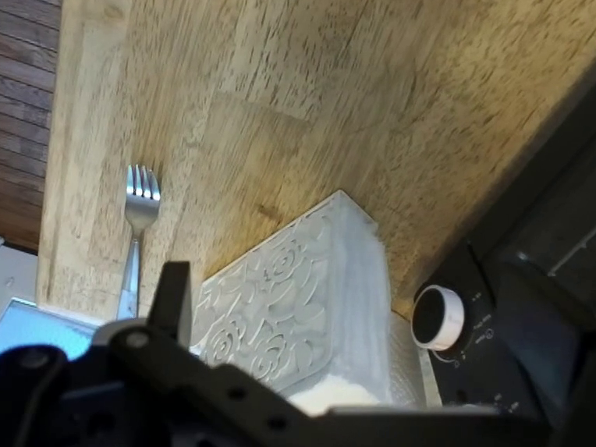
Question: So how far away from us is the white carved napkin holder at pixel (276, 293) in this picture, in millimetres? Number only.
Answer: 381

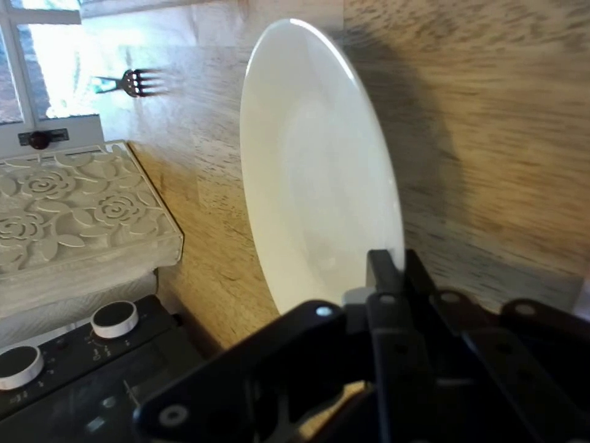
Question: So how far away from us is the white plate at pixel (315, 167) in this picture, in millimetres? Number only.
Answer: 243

